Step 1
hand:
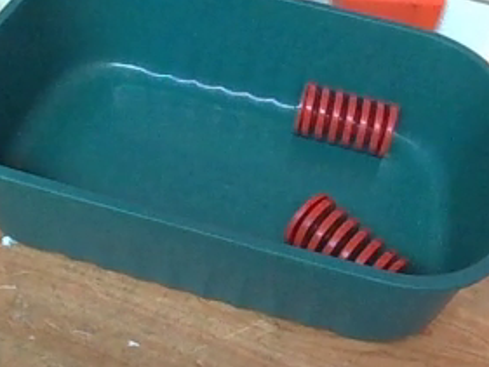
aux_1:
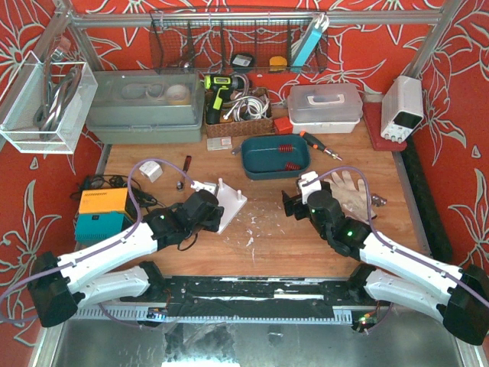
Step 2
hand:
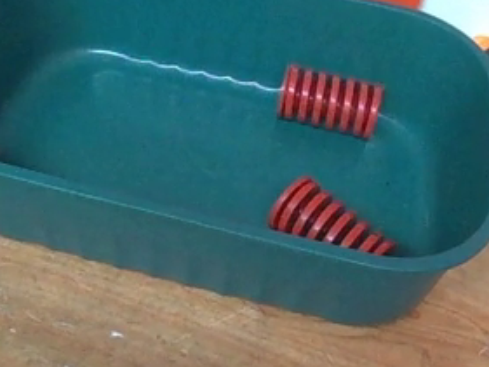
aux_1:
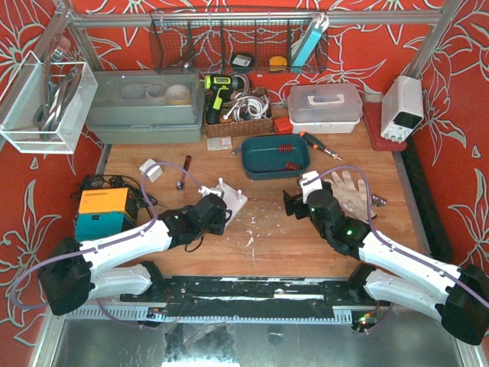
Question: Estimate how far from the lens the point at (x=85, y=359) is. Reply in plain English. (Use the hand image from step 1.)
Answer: About 10.9in from the camera.

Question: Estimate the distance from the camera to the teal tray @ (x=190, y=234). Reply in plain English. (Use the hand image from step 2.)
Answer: It's about 10.2in away.

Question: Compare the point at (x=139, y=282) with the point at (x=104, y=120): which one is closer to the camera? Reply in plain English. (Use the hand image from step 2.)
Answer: I'd say the point at (x=139, y=282).

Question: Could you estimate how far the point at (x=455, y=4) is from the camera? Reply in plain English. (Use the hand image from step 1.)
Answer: Maybe 15.3in.

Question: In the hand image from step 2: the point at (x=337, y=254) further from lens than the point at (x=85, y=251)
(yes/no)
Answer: No

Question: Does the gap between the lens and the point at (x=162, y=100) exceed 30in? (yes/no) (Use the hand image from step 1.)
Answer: No

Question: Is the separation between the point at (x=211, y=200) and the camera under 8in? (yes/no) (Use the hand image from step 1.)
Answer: No

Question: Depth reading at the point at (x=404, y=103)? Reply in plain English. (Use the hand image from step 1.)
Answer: Roughly 14.7in.

